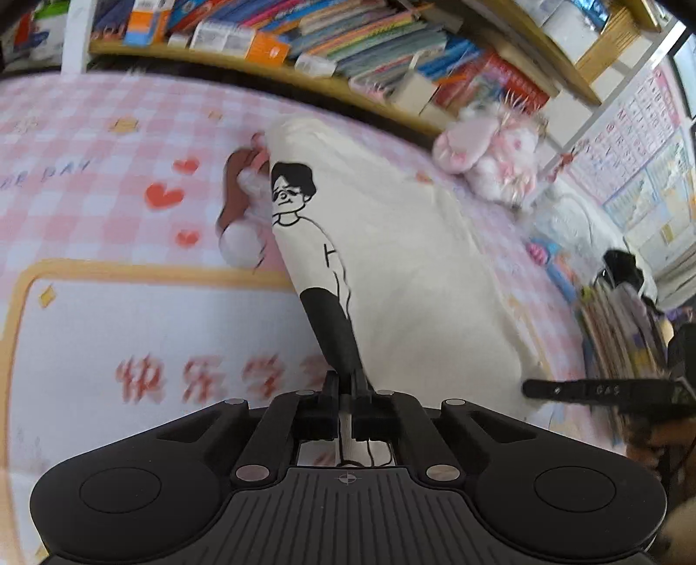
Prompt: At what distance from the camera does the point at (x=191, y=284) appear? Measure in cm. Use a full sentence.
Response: Measured from the camera, the point at (x=191, y=284) is 19.1cm away.

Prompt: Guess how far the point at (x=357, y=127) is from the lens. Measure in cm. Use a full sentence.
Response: The point at (x=357, y=127) sits 45.1cm from the camera.

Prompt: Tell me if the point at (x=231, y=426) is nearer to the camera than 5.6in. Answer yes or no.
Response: Yes.

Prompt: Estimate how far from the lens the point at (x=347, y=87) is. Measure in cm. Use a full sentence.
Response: Measured from the camera, the point at (x=347, y=87) is 44.9cm away.

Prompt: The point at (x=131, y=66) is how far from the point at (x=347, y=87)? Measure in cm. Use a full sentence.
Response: The point at (x=347, y=87) and the point at (x=131, y=66) are 35.9cm apart.

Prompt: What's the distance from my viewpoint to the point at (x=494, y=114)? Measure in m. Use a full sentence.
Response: The range from the camera to the point at (x=494, y=114) is 0.455m.

